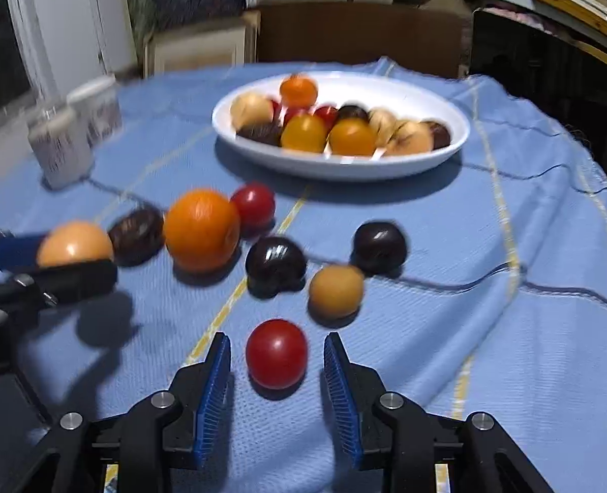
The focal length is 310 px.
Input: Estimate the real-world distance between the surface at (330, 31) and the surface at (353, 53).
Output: About 5.1 inches apart.
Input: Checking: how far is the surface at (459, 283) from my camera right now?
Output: The depth is 6.8 inches.
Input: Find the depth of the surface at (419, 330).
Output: Roughly 6.0 inches from the viewpoint.
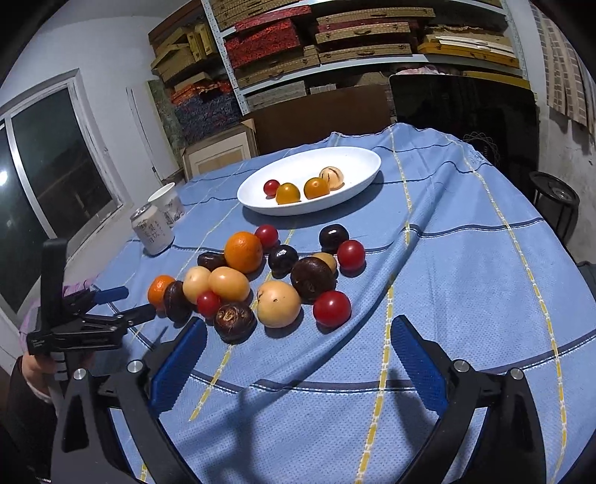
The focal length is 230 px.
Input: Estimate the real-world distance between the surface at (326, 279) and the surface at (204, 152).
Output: About 62.6 inches apart.
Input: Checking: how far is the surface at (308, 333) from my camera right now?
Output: The depth is 7.4 inches.
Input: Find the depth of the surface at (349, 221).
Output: Roughly 11.5 inches from the viewpoint.
